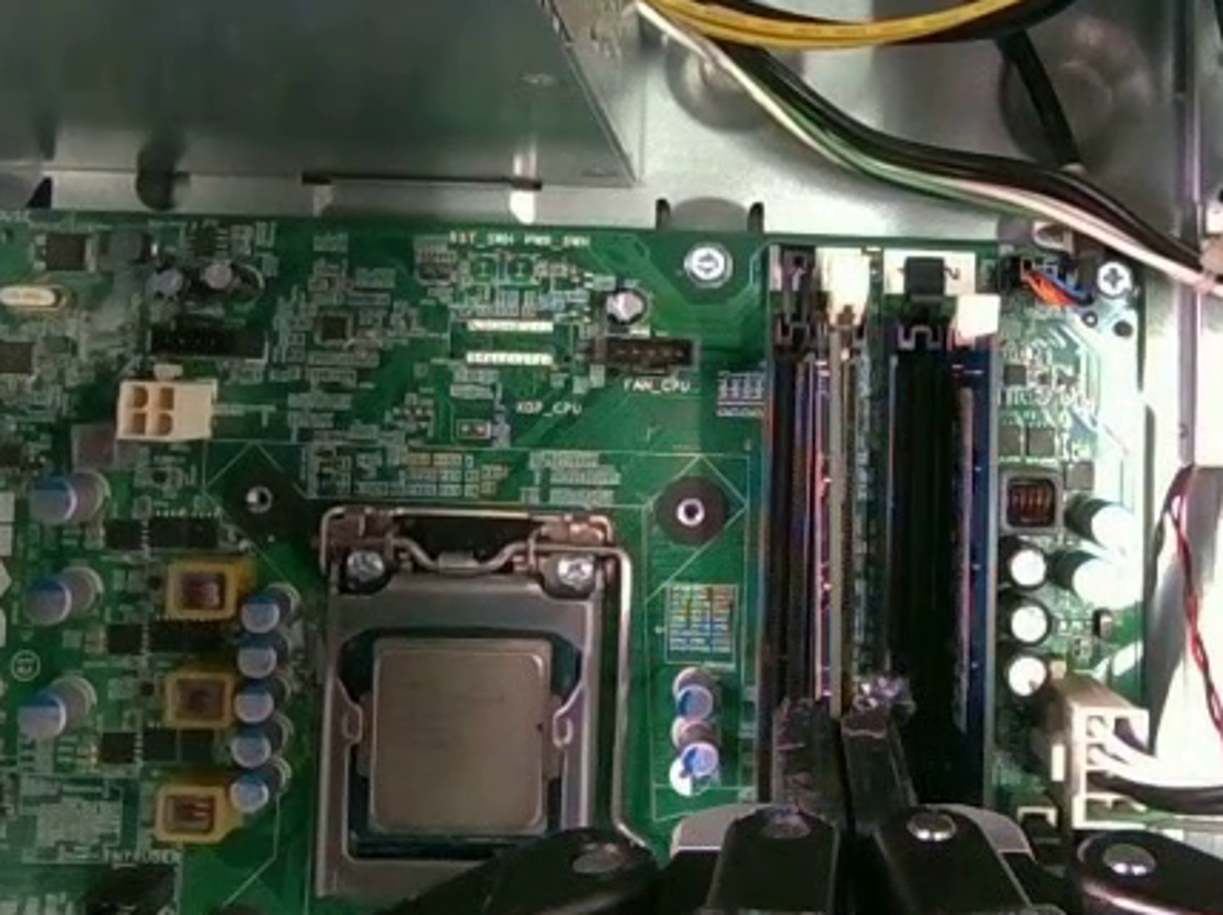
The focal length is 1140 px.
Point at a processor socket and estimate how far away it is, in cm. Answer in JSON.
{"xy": [463, 705], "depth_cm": 18.9}
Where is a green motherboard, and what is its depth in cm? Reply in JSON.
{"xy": [543, 377], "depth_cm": 19.9}
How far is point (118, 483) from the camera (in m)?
0.195
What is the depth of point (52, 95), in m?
0.150
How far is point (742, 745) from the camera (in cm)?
19.5
